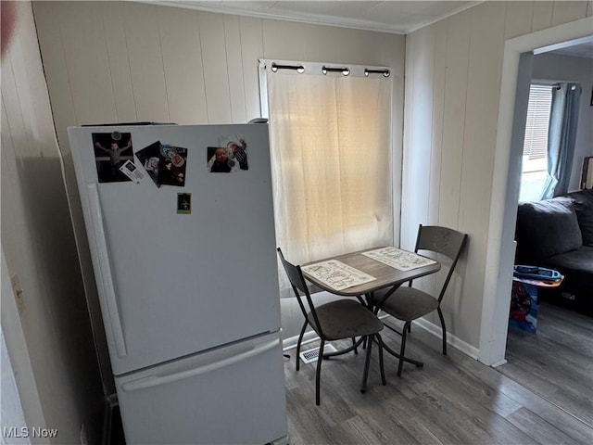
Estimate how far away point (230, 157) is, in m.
1.42
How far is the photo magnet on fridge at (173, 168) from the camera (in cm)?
132.9
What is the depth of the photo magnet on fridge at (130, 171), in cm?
127.6
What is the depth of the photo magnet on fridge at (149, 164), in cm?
129.6
